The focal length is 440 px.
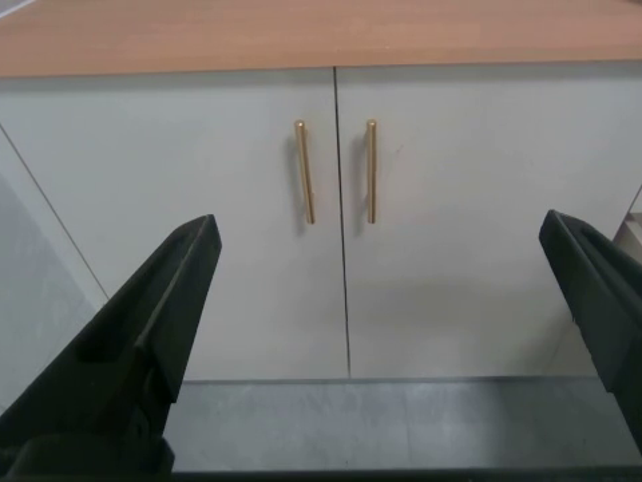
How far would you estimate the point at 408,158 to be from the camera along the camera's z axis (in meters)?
0.582

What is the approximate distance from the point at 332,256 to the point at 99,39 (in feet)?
1.404

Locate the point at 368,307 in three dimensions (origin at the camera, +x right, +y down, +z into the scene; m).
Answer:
(0.089, 0.122, 0.803)

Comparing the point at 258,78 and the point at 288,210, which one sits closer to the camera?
the point at 258,78

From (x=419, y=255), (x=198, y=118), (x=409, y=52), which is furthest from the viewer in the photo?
(x=419, y=255)

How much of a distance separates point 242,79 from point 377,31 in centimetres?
16.7

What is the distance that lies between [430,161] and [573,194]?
0.692 feet

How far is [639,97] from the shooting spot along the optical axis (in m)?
0.480

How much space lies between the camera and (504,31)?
467 millimetres

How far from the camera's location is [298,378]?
3.276ft

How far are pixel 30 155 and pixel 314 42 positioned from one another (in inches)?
17.33

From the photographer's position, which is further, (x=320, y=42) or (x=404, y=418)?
(x=404, y=418)

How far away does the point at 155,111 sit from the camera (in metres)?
0.567

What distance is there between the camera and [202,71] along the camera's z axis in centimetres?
51.6

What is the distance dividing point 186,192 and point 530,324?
25.09 inches

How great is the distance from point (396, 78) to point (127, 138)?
0.362 m

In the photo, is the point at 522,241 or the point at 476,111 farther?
the point at 522,241

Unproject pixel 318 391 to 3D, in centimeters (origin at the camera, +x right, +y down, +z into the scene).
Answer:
(-0.3, 34.1, 98.9)

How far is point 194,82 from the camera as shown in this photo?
21.12 inches

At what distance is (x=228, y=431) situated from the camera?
94.7 centimetres

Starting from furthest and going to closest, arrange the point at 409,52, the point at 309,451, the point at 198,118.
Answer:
the point at 309,451 > the point at 198,118 > the point at 409,52

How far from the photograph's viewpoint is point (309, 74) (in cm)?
51.5

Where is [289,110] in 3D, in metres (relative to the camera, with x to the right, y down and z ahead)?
(-0.038, -0.162, 0.548)
